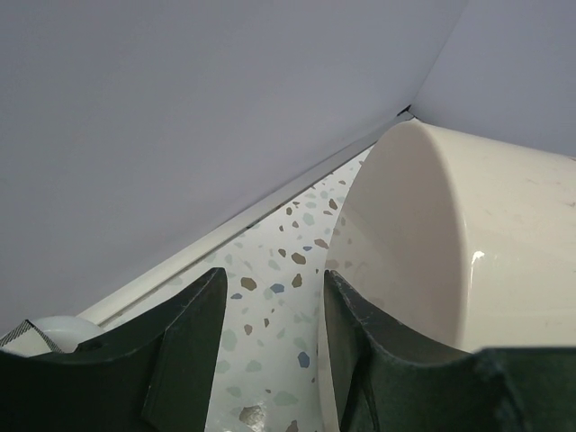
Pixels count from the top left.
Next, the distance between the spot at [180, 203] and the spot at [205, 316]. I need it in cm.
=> As the crow flies, the spot at [180, 203] to the spot at [205, 316] is 27.4 cm.
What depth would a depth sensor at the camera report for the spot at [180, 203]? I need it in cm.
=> Seen from the camera, the spot at [180, 203] lies at a depth of 36.3 cm.
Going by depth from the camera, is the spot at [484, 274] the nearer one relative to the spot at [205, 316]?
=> No.
